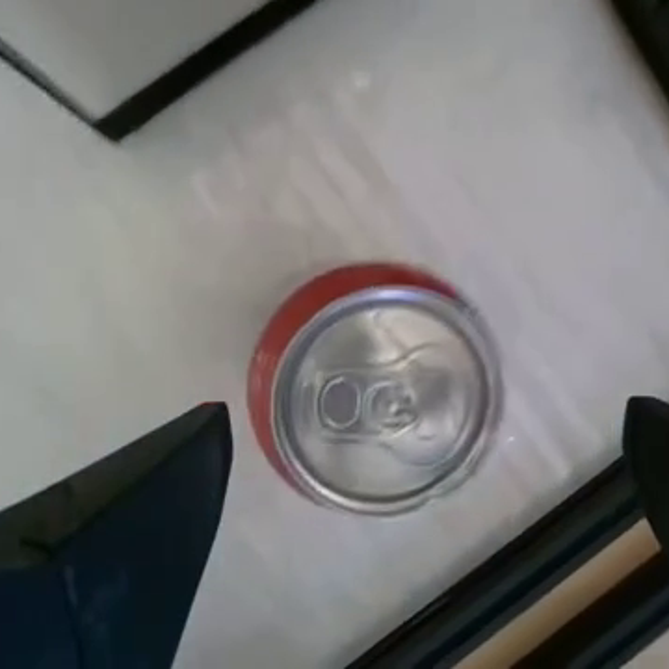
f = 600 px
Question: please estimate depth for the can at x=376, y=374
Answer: About 5.5 in.

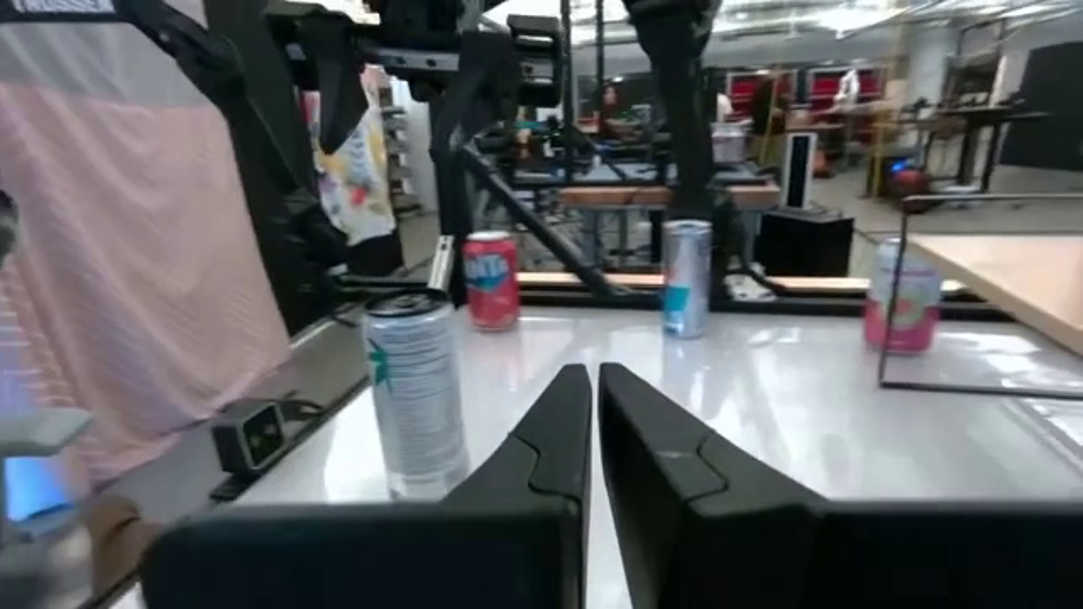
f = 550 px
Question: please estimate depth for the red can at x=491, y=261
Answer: About 26.7 in.

